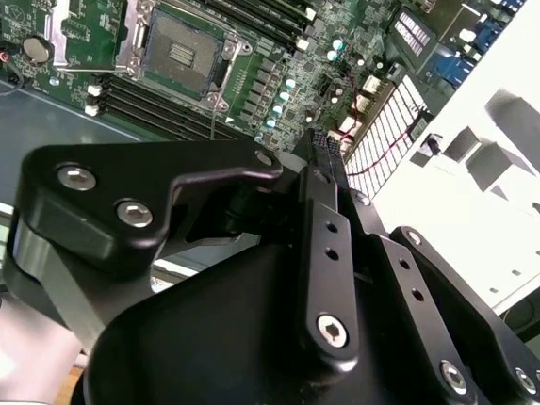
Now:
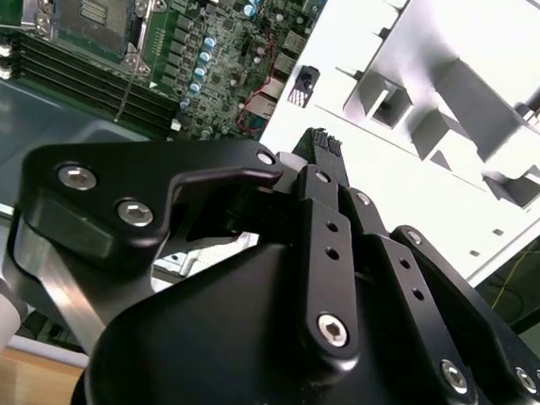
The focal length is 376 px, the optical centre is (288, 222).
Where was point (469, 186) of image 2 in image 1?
[522, 214]
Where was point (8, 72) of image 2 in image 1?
[95, 109]
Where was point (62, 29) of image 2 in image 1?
[150, 70]
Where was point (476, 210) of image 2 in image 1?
[522, 234]
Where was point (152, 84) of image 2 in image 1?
[228, 119]
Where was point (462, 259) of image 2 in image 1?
[504, 278]
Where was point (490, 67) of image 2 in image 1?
out of view
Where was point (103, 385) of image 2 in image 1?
on the gripper
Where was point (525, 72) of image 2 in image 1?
out of view
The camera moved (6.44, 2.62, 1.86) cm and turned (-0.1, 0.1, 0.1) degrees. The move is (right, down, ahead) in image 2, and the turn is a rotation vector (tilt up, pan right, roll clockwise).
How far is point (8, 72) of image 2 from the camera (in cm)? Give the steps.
Same point in image 1: (95, 109)
Lens distortion: too large to triangulate
Depth by eye ≈ 31.3 cm
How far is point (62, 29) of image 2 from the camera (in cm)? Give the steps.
Same point in image 1: (150, 70)
Lens distortion: small
Without the rotation = (150, 70) rotated by (0.1, -0.1, -0.1) degrees = (149, 69)
Shift in x = 149 − 62 = 87 px
Pixels from centre = 149 − 288 = -139 px
Depth = (focal length × move right − pixels from centre × move ahead) / shift = (376 × 6.44 − (-139) × 1.86) / 87 = (2421.44 − (-258.54)) / 87 = 2679.98 / 87 = 30.8 cm
